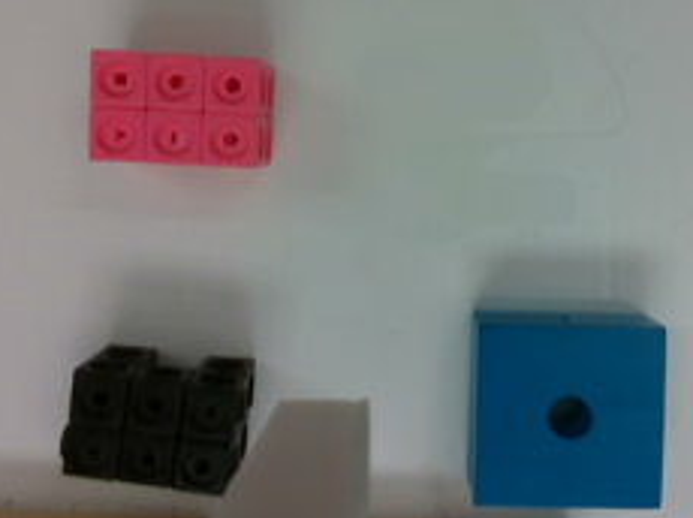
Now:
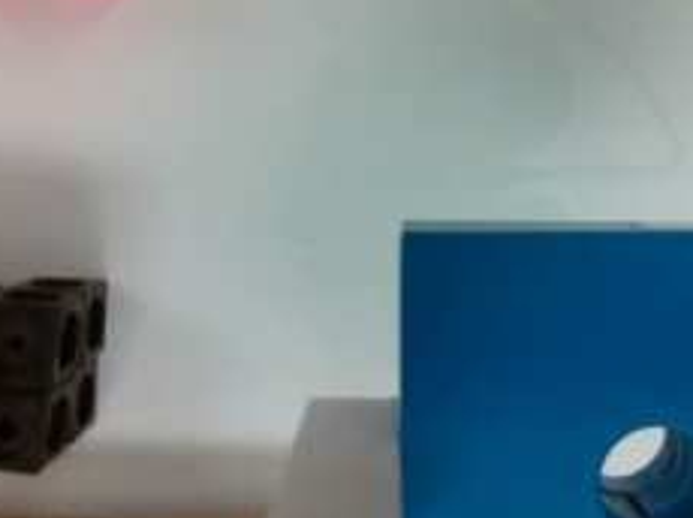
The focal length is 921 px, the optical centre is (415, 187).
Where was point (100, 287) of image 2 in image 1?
[252, 365]
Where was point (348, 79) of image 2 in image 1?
[419, 225]
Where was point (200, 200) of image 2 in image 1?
[318, 306]
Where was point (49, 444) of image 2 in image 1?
[228, 475]
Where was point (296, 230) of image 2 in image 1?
[383, 327]
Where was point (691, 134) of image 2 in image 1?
[657, 264]
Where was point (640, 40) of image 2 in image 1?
[622, 200]
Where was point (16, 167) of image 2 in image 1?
[195, 283]
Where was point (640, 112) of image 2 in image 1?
[621, 250]
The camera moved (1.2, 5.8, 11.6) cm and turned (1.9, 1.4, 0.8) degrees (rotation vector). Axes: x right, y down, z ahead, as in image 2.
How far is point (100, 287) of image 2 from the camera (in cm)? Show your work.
Same point in image 1: (252, 365)
Lens distortion: small
Corrected for the turn = (252, 365) rotated by (-1.9, -1.4, -0.8) degrees = (230, 400)
Parallax in x = 230 − 100 = 130 px
Pixels from centre = 230 − 415 = -185 px
Depth = (focal length × move right − pixels from centre × move ahead) / parallax = (921 × 1.2 − (-185) × 11.6) / 130 = (1105.2 − (-2146)) / 130 = 3251.2 / 130 = 25.0 cm
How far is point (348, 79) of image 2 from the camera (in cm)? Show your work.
Same point in image 1: (419, 225)
Lens distortion: small
Corrected for the turn = (419, 225) rotated by (-1.9, -1.4, -0.8) degrees = (397, 256)
Parallax in y = 256 − 79 = 177 px
Pixels from centre = 256 − 187 = 69 px
Depth = (focal length × move down − pixels from centre × move ahead) / parallax = (921 × 5.8 − 69 × 11.6) / 177 = (5341.8 − 800.4) / 177 = 4541.4 / 177 = 25.7 cm
